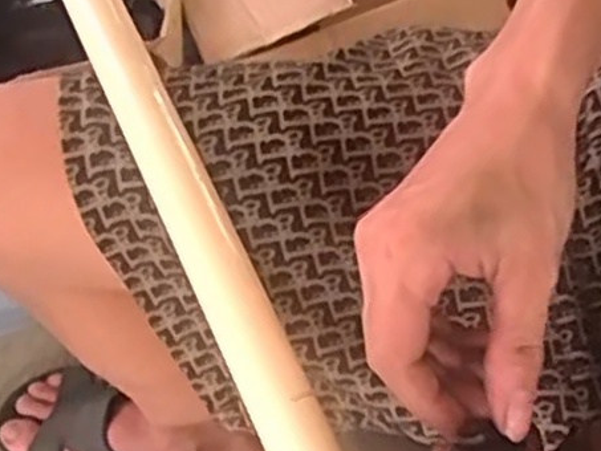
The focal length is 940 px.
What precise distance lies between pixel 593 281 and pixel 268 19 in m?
0.473

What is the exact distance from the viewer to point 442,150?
0.361 m

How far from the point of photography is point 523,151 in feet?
1.129

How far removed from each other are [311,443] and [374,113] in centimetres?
17.0

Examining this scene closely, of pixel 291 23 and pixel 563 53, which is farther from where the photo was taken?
pixel 291 23

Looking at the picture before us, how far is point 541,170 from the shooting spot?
0.345 m

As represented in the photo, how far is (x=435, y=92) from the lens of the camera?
46.6 centimetres

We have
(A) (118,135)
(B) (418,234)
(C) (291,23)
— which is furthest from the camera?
(C) (291,23)

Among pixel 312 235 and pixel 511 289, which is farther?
pixel 312 235

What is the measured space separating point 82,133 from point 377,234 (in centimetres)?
17.4

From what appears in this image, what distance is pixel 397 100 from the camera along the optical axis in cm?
46.2

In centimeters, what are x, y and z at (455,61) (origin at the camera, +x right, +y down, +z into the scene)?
(8.2, -8.7, 49.0)

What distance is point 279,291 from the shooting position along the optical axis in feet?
1.507

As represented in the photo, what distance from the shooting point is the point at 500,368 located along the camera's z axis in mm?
344

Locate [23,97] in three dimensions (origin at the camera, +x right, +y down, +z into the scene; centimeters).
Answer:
(-13.7, -6.3, 46.9)

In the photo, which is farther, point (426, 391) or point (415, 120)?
point (415, 120)

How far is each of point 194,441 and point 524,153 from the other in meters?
0.503

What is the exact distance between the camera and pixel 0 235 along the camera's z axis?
1.504 feet

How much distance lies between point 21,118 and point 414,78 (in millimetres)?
194

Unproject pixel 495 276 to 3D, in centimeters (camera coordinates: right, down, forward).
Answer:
(7.3, 1.9, 34.8)

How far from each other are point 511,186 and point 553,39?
6.9cm

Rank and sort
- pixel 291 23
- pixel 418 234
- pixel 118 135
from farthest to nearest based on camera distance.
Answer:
pixel 291 23 → pixel 118 135 → pixel 418 234

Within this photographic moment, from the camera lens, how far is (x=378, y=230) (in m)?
0.347
